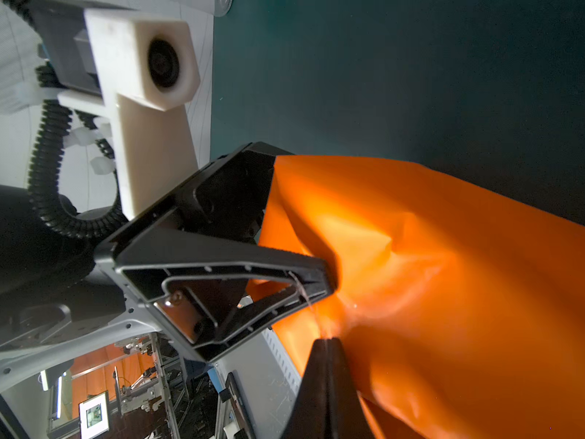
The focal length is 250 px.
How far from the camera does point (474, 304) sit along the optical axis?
2.26 inches

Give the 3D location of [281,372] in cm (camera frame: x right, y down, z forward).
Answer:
(-1.5, 25.4, 45.0)

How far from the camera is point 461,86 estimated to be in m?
0.153

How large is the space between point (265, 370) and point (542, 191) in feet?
1.719

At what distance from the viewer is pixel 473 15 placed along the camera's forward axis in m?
0.141

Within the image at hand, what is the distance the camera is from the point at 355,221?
7.5cm

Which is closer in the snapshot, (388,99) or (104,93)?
(104,93)

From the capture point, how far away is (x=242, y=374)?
2.116ft

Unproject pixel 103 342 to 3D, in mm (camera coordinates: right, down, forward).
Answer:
(-240, 148, 359)

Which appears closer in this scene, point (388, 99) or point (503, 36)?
point (503, 36)

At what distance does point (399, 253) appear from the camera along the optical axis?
2.61 inches

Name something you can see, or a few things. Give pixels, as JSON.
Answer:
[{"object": "thin clear strip", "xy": [302, 291]}]

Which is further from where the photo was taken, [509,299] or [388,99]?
[388,99]

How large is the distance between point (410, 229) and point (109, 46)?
0.121m

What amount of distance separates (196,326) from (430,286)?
0.105 m

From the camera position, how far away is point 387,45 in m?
0.194

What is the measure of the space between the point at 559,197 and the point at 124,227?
0.224 meters

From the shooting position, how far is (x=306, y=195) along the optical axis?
90 mm
